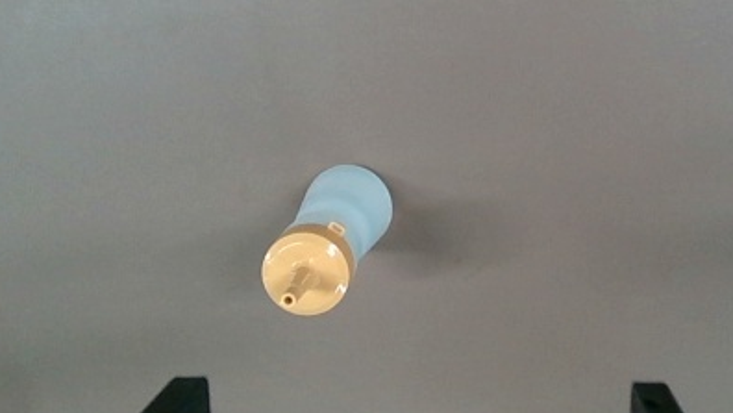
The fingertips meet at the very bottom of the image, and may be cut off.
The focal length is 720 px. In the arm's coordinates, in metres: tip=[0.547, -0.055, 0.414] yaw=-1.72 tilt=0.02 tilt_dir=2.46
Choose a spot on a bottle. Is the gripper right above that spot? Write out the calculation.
Bottle: at (347, 208)
Going straight down, the gripper lands at: (460, 140)
Offset right in the picture ≈ -0.076 m
Offset up in the picture ≈ -0.033 m
Picture right, in the arm's axes = (cos(yaw), sin(yaw)) = (cos(-1.72), sin(-1.72)) = (-0.149, -0.989)
Picture up, in the arm's axes = (-sin(yaw), cos(yaw)) = (0.989, -0.149)
Move = offset right × picture right + offset up × picture up = -0.076 × (-0.149, -0.989) + (-0.033) × (0.989, -0.149) = (-0.021, 0.080) m
Target = tip + move = (0.547, -0.055) + (-0.021, 0.080) = (0.526, 0.025) m
Length of the move = √((-0.021)² + 0.080²) = 0.083 m
Lined up (within 0.02 m)? 0.083 ≥ 0.02, so no
